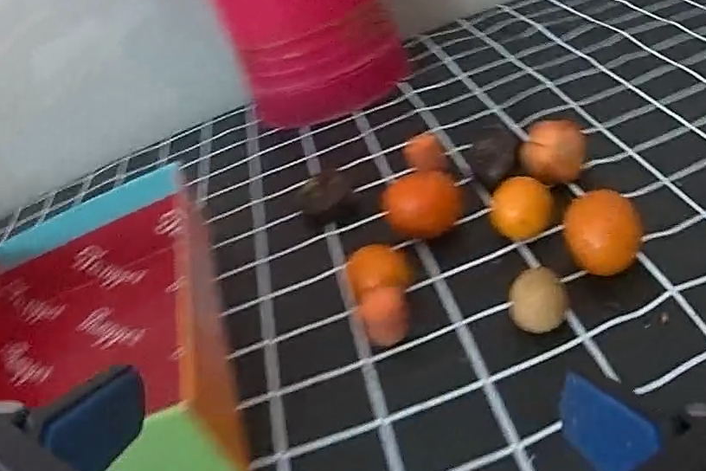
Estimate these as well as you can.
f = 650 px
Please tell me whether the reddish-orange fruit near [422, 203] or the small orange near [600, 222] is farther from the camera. reddish-orange fruit
